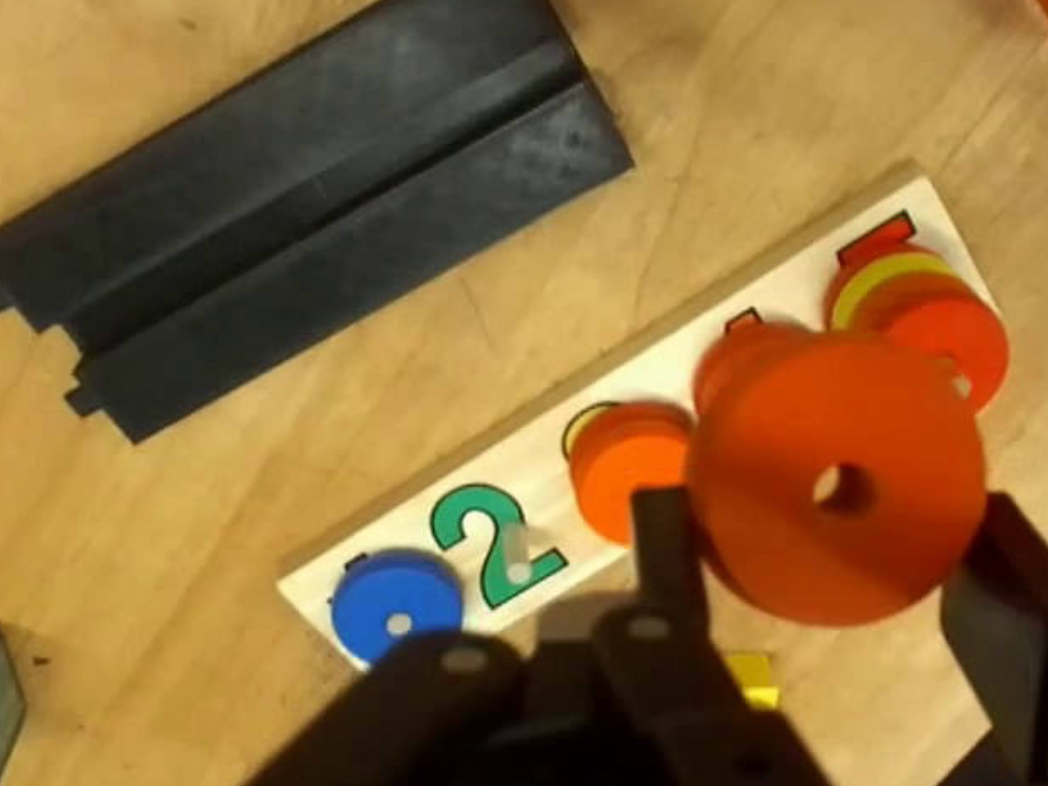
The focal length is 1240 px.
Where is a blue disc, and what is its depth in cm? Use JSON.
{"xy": [398, 584], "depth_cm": 34.5}
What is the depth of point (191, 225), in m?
0.299
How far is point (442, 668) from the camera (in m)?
0.116
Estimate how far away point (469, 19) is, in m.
0.285
